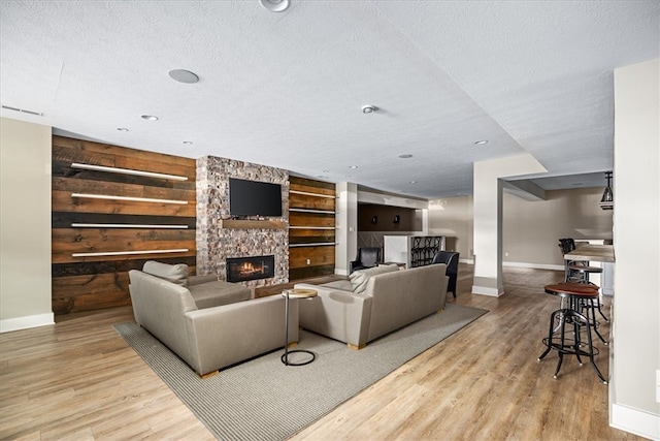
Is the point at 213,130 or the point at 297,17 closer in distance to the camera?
the point at 297,17

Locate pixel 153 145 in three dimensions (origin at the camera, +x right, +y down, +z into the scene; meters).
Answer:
(-2.79, -1.19, 4.94)

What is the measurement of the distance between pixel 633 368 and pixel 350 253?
6.79 m

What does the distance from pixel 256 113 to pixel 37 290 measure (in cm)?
363

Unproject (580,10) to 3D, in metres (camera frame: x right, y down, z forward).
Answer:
(1.30, -1.09, 1.63)

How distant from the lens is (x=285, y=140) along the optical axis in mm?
4684

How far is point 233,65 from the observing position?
2.51 meters

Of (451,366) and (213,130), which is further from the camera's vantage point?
(213,130)

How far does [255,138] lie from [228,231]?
7.03 ft

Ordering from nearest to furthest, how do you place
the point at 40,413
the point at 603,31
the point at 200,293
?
the point at 603,31 → the point at 40,413 → the point at 200,293

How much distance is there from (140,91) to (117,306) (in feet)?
12.0

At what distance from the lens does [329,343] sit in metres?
3.44

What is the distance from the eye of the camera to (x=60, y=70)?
261 centimetres

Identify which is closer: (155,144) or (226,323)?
(226,323)

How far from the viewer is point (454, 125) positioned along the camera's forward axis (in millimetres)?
3906

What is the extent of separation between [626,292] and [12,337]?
233 inches

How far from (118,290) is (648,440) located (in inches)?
244

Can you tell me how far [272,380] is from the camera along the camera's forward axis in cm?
261

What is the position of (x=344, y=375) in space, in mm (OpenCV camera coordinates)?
(129, 1337, 2703)

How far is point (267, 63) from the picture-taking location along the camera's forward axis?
248cm

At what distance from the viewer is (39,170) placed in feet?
13.3

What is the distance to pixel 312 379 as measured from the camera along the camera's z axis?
8.64ft

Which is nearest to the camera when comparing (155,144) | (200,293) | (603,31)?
(603,31)
